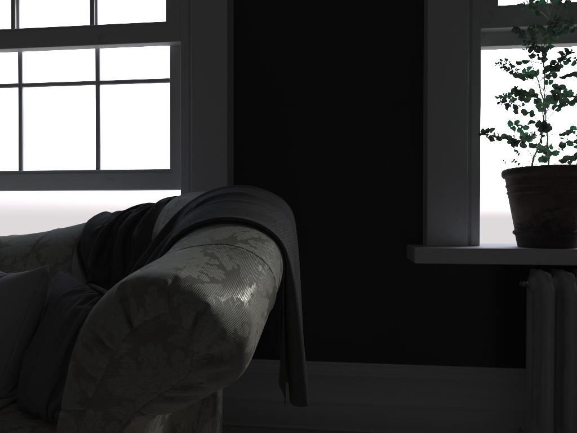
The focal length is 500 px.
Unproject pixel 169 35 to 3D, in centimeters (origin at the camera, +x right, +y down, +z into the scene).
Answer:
(-58, -93, 244)

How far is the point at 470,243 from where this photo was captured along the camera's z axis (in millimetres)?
2292

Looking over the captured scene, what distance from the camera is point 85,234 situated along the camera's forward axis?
1.90m

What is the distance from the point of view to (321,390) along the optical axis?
2.46 m

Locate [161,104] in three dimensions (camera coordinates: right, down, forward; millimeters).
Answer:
(-642, -621, 2535)

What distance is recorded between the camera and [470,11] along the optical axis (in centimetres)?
229

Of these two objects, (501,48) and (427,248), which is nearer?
(427,248)

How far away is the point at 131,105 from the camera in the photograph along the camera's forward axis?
8.38ft

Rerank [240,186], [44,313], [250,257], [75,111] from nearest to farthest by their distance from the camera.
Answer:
[250,257]
[240,186]
[44,313]
[75,111]

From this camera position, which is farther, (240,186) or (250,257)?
(240,186)

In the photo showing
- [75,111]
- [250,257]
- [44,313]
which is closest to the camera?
[250,257]

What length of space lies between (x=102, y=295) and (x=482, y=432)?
1.85m

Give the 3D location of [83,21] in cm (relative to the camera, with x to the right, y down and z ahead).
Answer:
(-103, -104, 252)

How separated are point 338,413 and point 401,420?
300 millimetres

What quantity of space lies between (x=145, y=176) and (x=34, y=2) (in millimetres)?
1062

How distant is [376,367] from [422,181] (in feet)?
3.06

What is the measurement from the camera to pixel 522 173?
210 centimetres

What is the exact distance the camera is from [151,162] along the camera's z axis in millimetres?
2546

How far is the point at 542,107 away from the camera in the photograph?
88.5 inches

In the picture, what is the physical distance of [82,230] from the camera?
76.4 inches

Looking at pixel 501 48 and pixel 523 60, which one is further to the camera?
pixel 501 48

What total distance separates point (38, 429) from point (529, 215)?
1.96 metres

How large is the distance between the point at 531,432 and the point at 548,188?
3.35ft
